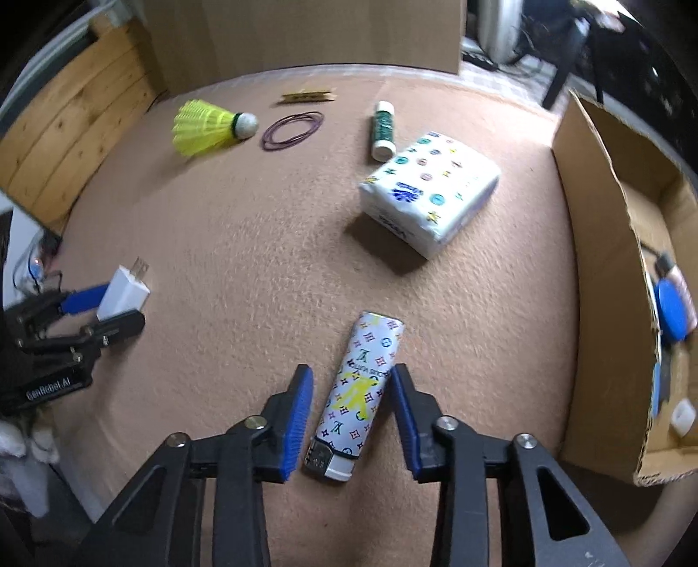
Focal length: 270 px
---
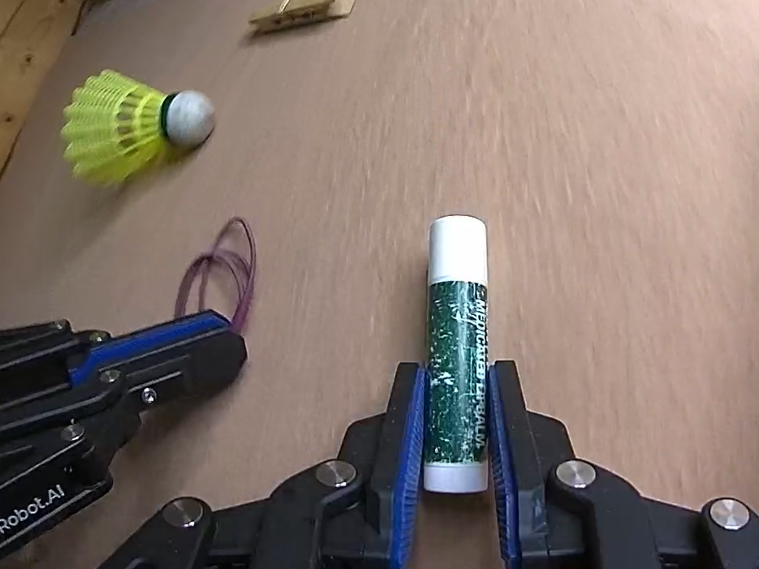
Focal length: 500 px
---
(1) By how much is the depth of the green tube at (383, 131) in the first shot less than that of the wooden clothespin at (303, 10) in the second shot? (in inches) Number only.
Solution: 1.7
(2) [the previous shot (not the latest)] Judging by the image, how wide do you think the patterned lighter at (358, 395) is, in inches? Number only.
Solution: 0.9
